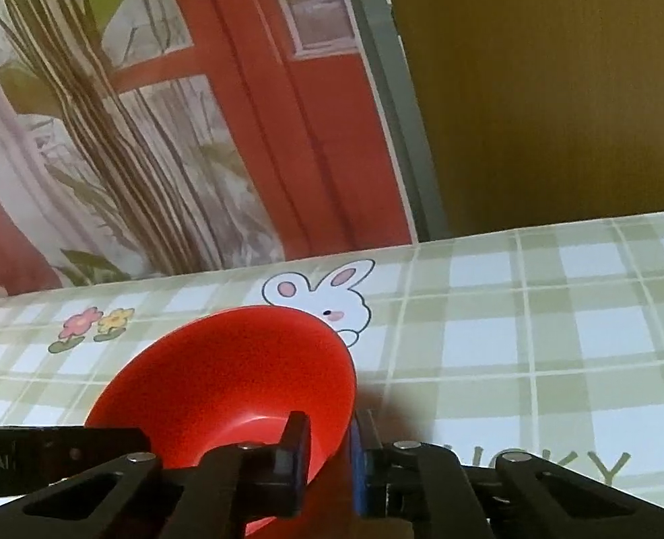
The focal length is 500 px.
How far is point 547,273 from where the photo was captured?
0.881ft

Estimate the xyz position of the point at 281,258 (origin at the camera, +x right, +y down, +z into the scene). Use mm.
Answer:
(-41, -10, 418)

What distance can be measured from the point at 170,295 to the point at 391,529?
265 mm

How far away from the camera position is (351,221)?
375mm

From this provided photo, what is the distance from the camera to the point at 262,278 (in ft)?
1.18

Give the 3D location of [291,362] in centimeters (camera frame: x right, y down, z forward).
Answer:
(-1.6, 3.7, 19.8)

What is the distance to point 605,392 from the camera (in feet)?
0.62

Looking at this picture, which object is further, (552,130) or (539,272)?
(552,130)

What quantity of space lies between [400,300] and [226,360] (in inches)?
4.52

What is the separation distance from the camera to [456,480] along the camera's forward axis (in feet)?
0.26

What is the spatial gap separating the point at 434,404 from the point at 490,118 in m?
0.22

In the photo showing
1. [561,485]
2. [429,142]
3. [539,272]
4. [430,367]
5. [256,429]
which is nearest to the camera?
[561,485]

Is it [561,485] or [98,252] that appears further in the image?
[98,252]

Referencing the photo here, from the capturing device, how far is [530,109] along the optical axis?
322 mm

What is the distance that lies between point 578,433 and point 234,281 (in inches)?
10.14

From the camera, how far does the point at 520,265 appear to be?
0.922ft

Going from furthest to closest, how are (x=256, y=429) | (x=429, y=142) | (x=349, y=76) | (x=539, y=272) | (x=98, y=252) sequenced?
(x=98, y=252)
(x=429, y=142)
(x=349, y=76)
(x=539, y=272)
(x=256, y=429)

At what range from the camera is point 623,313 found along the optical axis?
224 mm

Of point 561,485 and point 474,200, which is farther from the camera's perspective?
point 474,200

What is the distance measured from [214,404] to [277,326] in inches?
1.87

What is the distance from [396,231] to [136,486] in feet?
1.03

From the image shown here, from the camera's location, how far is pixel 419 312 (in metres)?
0.27

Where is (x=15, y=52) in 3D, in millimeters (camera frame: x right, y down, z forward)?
(-257, -182, 330)
